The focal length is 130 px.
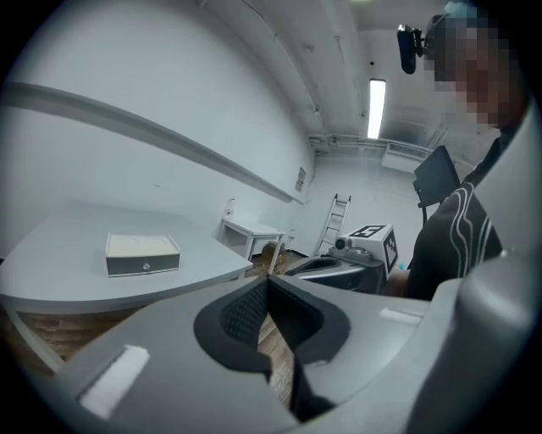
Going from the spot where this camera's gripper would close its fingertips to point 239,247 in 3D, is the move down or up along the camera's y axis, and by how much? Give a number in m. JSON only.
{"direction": "down", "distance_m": 0.470}

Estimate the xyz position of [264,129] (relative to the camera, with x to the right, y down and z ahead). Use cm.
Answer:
(-7.9, -126.0, 164.3)

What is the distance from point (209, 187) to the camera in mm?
1394

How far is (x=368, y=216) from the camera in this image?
2645 millimetres

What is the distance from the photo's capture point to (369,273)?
0.458ft

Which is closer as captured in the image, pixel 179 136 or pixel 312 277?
pixel 312 277

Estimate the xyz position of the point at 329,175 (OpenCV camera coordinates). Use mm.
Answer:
(1686, -1165, 3330)

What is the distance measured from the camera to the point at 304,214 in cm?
360.3

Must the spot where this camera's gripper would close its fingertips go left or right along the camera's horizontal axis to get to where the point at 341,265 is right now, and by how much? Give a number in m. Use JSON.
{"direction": "right", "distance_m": 0.093}

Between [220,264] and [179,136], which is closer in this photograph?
[220,264]

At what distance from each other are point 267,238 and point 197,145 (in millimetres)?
1352

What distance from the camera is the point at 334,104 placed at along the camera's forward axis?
71.18 inches

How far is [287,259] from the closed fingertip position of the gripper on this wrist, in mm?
3083

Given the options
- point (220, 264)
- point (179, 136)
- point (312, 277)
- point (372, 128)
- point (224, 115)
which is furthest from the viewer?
point (372, 128)

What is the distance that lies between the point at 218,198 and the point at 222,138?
0.706 meters

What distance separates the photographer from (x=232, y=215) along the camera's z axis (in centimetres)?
169.4

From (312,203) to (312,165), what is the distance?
1103 mm

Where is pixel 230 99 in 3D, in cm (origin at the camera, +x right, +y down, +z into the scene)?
(-44.0, -130.7, 110.4)

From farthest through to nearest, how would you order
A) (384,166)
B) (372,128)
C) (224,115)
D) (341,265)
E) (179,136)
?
(384,166)
(372,128)
(224,115)
(179,136)
(341,265)

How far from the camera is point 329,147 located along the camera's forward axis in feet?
9.883

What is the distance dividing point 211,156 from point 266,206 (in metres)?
1.330

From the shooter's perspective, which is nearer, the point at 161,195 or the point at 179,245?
the point at 179,245

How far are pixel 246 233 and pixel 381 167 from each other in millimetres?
3627

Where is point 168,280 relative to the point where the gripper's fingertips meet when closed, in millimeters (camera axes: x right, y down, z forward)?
(-322, 147, 198)

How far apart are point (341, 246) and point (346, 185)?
352.0 centimetres

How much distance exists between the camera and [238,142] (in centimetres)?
137.0

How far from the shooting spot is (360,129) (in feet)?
6.846
